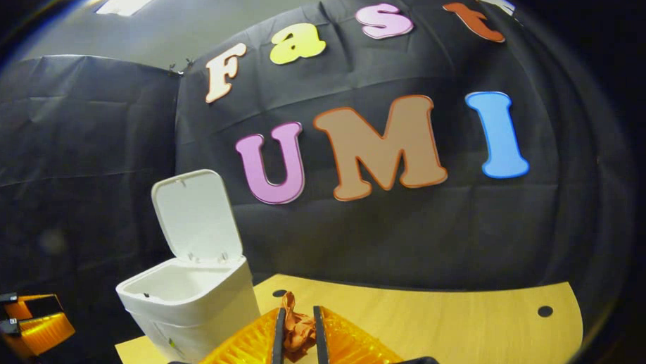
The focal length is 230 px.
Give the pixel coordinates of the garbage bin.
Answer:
(189, 301)

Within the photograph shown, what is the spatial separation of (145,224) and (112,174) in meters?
0.353

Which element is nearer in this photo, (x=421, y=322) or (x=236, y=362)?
(x=236, y=362)

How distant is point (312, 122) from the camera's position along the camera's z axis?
79.6cm

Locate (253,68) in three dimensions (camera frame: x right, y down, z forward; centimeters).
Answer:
(-28.6, -61.4, 92.8)

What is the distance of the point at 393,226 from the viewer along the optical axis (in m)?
0.687

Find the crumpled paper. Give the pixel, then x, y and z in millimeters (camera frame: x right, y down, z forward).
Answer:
(296, 328), at (-13, 94, 108)

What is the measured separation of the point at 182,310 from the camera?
0.191 meters

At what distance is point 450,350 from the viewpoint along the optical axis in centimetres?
29.8

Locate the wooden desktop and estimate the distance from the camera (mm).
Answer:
(469,347), 288 mm

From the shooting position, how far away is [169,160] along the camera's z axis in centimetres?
114.3

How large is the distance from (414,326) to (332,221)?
0.461m

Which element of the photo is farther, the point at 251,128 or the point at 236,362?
the point at 251,128

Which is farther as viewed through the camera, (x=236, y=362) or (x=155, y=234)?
(x=155, y=234)

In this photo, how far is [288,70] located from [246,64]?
274 mm

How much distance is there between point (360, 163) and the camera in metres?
0.730

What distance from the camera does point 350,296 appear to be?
62.5 centimetres

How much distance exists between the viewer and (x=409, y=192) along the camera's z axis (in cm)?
66.7

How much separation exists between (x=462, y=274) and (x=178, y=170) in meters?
1.468

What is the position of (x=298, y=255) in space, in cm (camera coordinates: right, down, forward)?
(-8.8, 30.8, 82.6)
